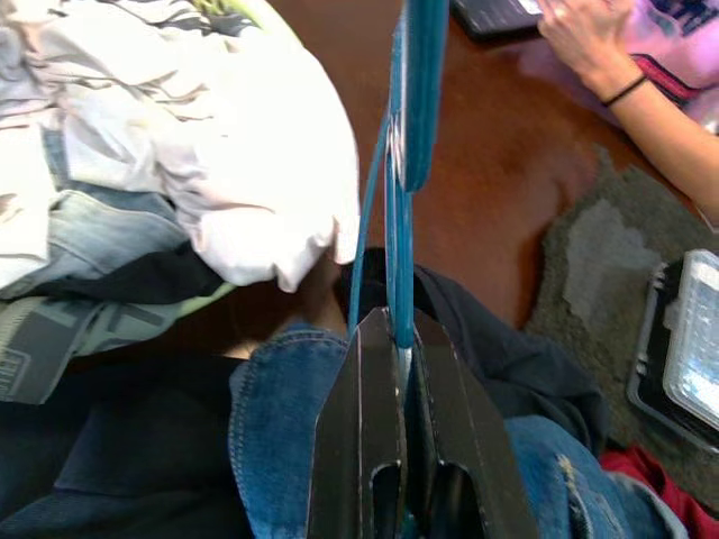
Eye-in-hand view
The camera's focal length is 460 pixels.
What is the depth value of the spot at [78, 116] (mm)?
292 mm
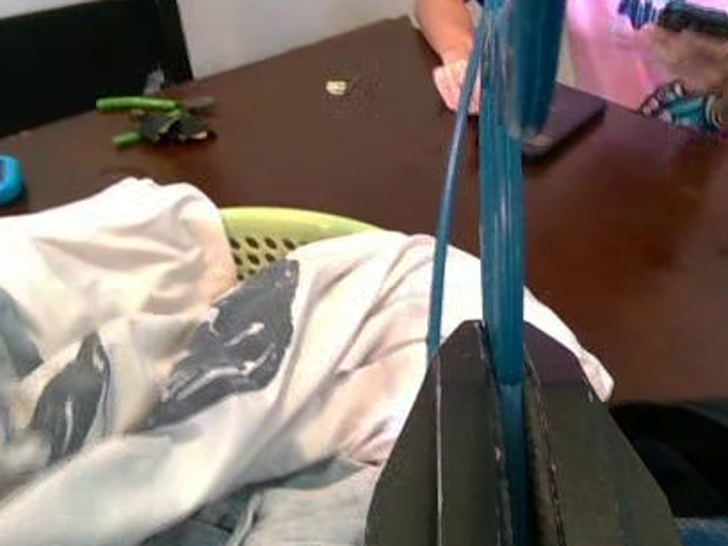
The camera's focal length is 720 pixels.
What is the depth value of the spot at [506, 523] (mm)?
69 mm
